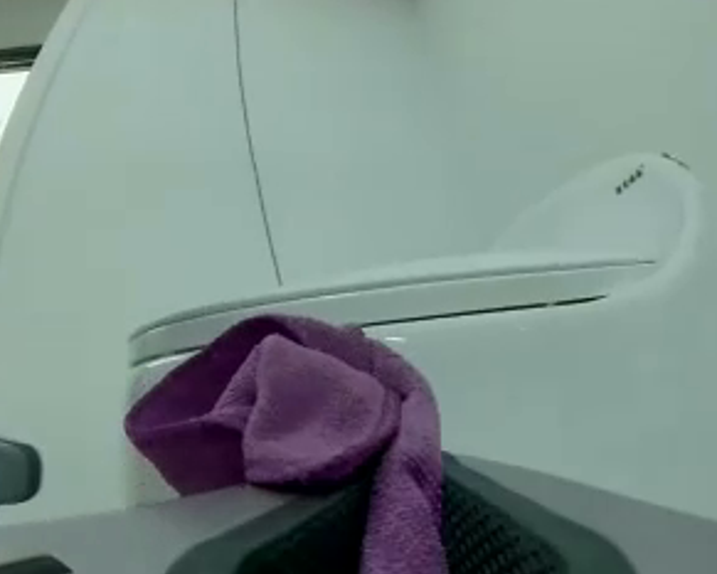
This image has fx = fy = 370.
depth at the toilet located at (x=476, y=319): 0.153 m
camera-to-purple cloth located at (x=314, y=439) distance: 0.099 m
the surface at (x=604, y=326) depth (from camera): 0.160 m
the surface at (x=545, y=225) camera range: 0.502 m
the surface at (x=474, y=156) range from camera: 1.211 m
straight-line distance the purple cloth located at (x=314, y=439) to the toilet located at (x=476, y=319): 0.088 m
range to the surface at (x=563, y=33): 0.769 m
